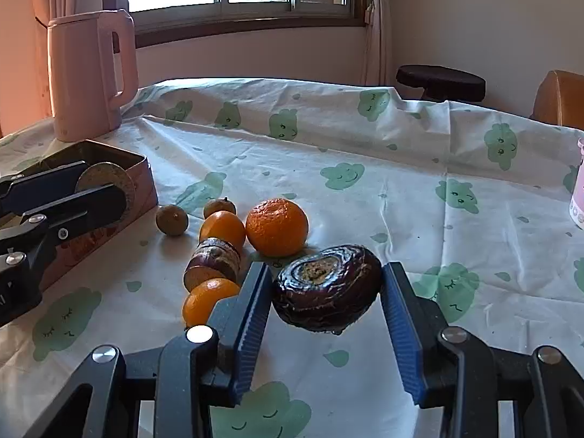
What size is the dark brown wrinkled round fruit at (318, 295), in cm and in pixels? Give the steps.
Actual size: about 3.8 cm
Edges: (277, 311), (381, 273)
Apparent size = sqrt((381 - 277)^2 + (311 - 273)^2) = 111 px
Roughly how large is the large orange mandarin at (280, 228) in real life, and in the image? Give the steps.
Actual size: about 4.5 cm
Edges: (245, 228), (308, 228)
Apparent size = 308 - 245 = 63 px
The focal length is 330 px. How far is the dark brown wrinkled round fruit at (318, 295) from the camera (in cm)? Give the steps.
Distance from the camera = focal length * actual size / apparent size = 330 * 3.8 / 111 = 11.3 cm
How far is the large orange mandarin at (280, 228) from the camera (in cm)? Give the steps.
Distance from the camera = focal length * actual size / apparent size = 330 * 4.5 / 63 = 23.6 cm
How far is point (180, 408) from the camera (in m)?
0.051
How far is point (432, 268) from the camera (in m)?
0.226
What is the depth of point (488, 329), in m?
0.176
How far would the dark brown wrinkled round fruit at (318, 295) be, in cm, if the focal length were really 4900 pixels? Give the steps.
Distance from the camera = focal length * actual size / apparent size = 4900 * 3.8 / 111 = 167.7 cm
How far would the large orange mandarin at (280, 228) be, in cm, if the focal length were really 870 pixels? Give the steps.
Distance from the camera = focal length * actual size / apparent size = 870 * 4.5 / 63 = 62.1 cm
